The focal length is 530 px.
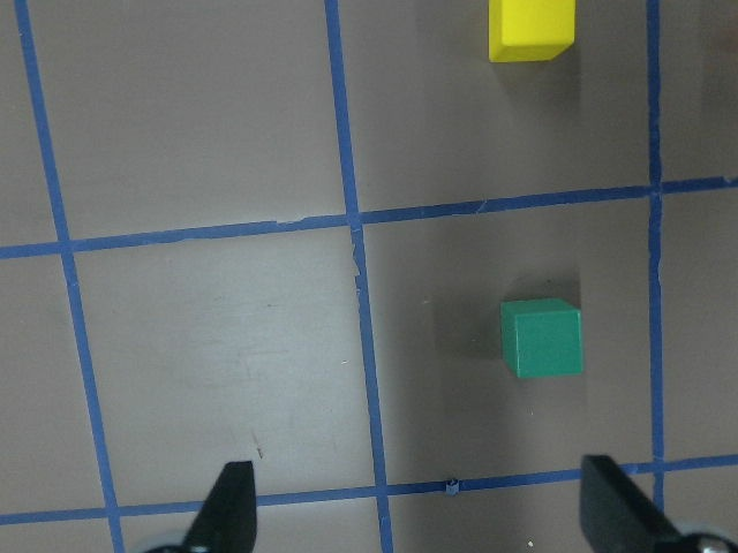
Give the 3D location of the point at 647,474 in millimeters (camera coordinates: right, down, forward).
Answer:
(239, 170, 463)

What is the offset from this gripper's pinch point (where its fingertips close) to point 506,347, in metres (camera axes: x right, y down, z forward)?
(0.095, -0.002, 0.268)

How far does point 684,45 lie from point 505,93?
0.463 feet

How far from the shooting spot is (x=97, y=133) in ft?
1.394

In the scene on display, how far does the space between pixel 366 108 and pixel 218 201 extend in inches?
5.48

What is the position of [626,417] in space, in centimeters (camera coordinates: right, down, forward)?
(21.7, 11.9, 45.6)

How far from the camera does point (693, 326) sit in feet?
1.455

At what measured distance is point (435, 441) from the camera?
1.513 feet

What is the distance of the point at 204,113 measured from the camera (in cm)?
42.2

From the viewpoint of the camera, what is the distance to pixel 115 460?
0.467 metres

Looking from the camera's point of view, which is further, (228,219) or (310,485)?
(310,485)

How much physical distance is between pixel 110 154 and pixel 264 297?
6.58 inches

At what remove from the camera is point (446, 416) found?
0.458 meters

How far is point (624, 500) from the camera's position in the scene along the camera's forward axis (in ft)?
0.394

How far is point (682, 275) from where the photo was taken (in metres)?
0.437

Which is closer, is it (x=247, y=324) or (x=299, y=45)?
(x=299, y=45)

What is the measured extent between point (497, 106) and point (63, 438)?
46.0 cm

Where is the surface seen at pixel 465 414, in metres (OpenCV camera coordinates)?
(0.080, 0.116, 0.457)

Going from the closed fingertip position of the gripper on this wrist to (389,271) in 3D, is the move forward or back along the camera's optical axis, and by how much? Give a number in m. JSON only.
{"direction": "forward", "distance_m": 0.279}

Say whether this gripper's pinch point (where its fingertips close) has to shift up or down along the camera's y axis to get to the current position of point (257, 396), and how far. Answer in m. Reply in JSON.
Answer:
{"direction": "down", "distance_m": 0.044}

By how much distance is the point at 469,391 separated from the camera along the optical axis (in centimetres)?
45.4

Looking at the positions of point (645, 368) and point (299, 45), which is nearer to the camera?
point (299, 45)

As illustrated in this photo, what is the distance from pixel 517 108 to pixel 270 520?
40.7 centimetres

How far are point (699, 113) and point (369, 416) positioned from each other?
1.182ft

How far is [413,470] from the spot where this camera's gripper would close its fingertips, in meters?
0.325
